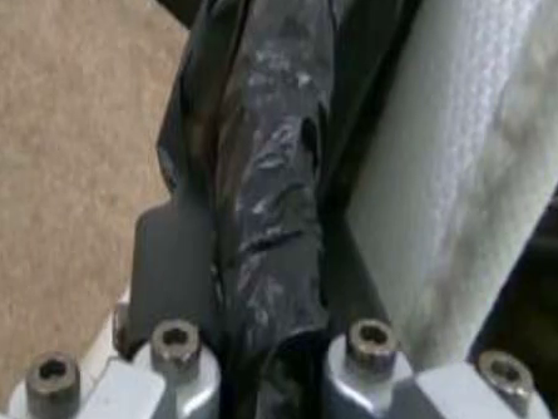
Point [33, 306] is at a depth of 527 millimetres.
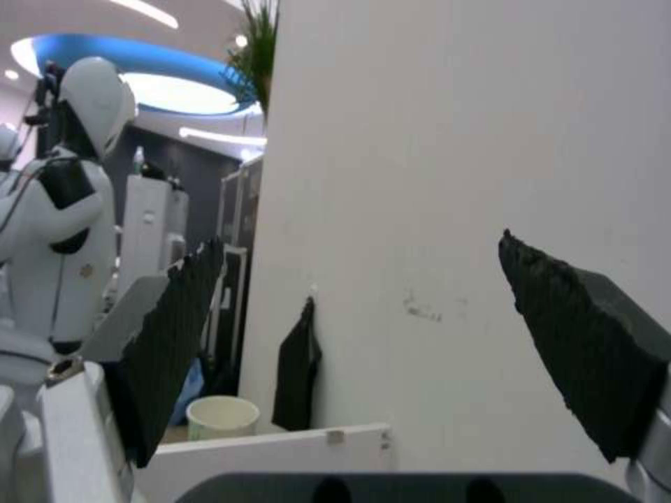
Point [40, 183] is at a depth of 738 millimetres.
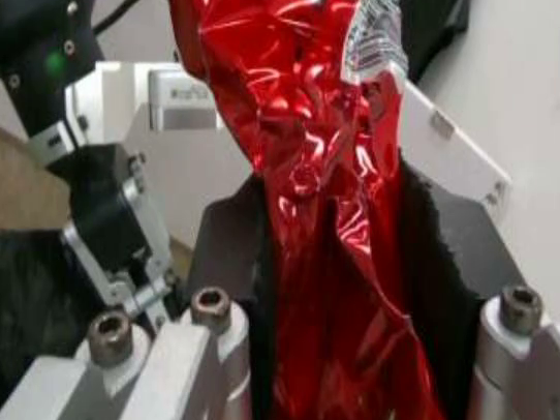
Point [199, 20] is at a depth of 106 millimetres.
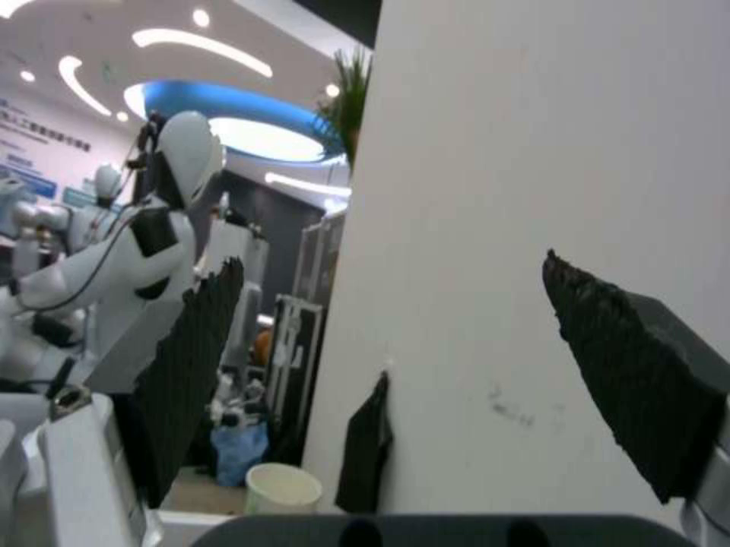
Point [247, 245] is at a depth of 2474 millimetres.
